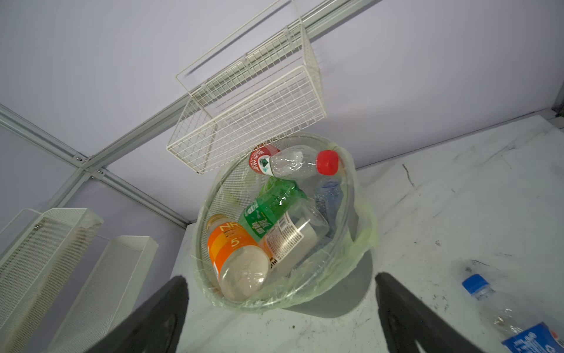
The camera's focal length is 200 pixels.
Q: How far away from the viewer does the spot at pixel (497, 151) sit? Report lengths in centimeters.
A: Roughly 43.3 cm
Q: How far away from the viewer does the spot at pixel (494, 223) sit? Report lengths in centimeters.
A: Roughly 36.9 cm
Q: How far away from the viewer does the spot at pixel (238, 332) sit? Report lengths in centimeters.
A: Roughly 49.1 cm
Q: How far away from the viewer does the spot at pixel (173, 173) sit? Report lengths in centimeters.
A: Roughly 65.9 cm
Q: How far away from the viewer does the spot at pixel (265, 259) sit? Report lengths in centimeters.
A: Roughly 23.4 cm
Q: How far away from the viewer does the spot at pixel (412, 158) sit? Report lengths in centimeters.
A: Roughly 52.1 cm
